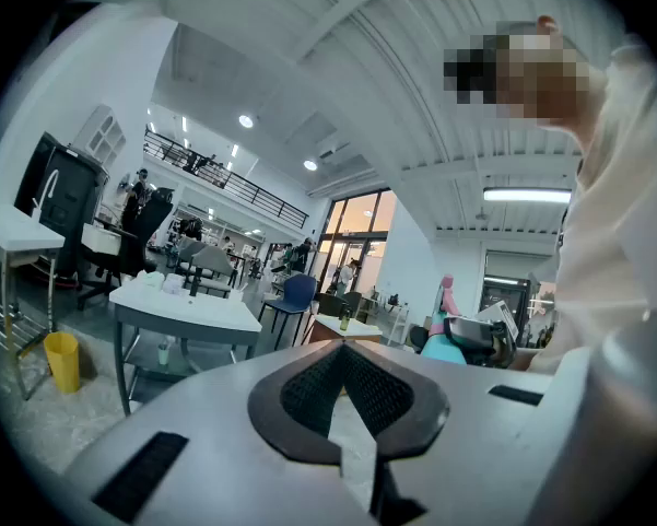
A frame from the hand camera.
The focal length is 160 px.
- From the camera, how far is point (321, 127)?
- around 457.6 centimetres
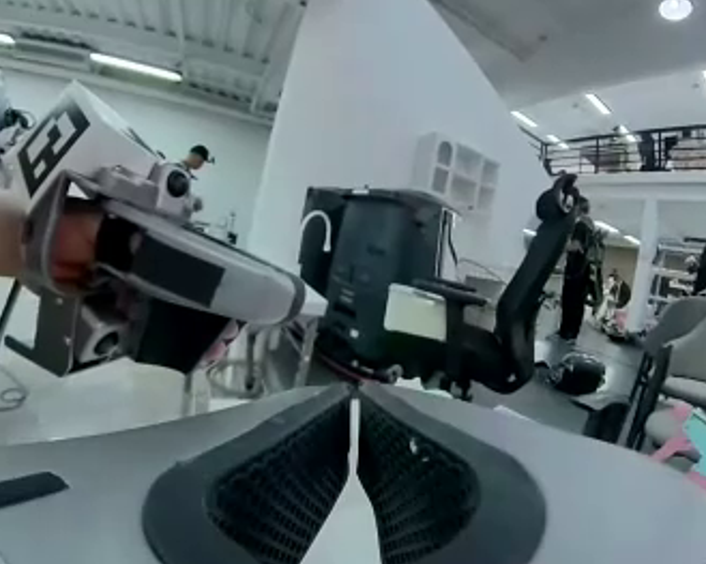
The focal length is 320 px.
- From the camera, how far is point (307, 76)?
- around 167.8 centimetres
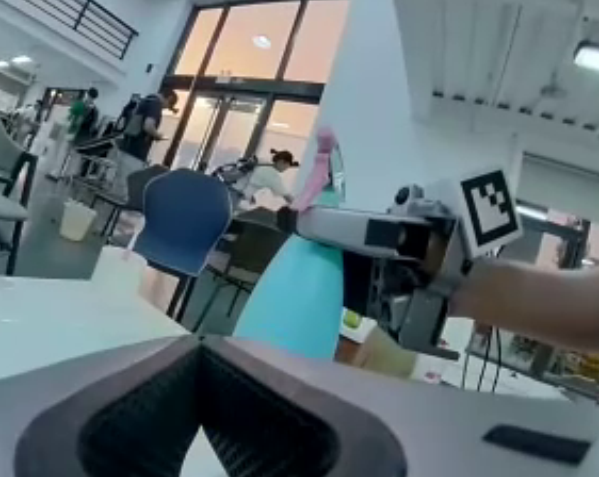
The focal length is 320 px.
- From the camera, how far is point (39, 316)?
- around 34.1 centimetres
